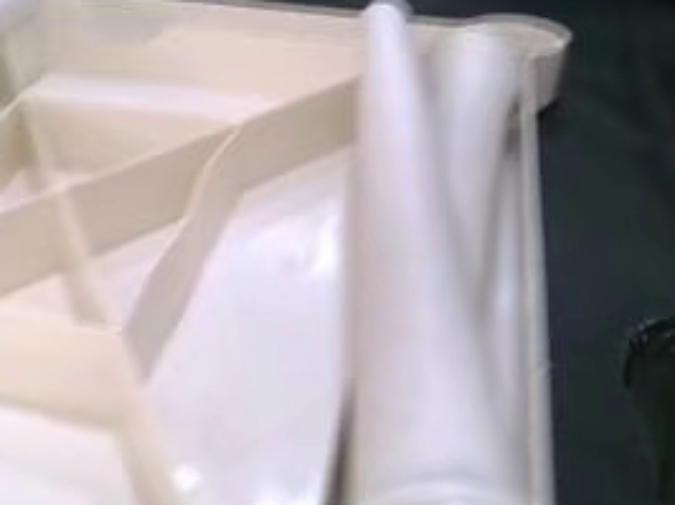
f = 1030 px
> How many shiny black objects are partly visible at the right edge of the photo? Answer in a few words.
just one
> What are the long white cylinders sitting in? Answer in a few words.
a cream divided tray
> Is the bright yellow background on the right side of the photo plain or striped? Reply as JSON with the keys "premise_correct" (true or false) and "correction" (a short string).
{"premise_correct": false, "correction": "The background on the right is a very dark, greenish black, not bright yellow."}
> Say the depth of the point at 206,346. Roughly is fine.
33 centimeters
> distance camera the point at 668,105
Roughly is fine.
58 centimeters
